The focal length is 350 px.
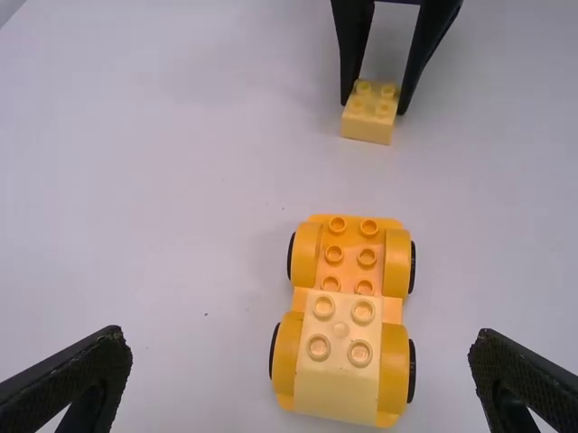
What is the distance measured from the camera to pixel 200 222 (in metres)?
0.220

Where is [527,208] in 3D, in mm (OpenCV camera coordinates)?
(130, -6, 196)

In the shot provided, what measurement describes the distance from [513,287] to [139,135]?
0.264m

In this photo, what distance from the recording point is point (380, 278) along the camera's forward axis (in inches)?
6.53

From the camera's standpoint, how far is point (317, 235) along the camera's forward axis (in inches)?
6.75

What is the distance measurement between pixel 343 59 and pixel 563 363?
0.196 m

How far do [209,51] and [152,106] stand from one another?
73 mm

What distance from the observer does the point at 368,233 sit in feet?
0.571

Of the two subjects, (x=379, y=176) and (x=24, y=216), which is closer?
(x=379, y=176)

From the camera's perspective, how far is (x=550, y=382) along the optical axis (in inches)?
2.61

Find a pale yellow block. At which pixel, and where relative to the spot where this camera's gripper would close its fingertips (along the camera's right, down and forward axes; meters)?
(339, 391), offset (0.016, 0.031, 0.038)

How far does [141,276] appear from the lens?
207mm

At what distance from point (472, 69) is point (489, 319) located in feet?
0.598

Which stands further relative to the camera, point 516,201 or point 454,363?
point 516,201

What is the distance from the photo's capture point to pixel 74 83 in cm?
30.9

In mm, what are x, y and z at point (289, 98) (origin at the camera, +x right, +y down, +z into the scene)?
(-5, -91, 263)

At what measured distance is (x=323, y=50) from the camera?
0.935 feet

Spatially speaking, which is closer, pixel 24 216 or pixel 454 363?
pixel 454 363
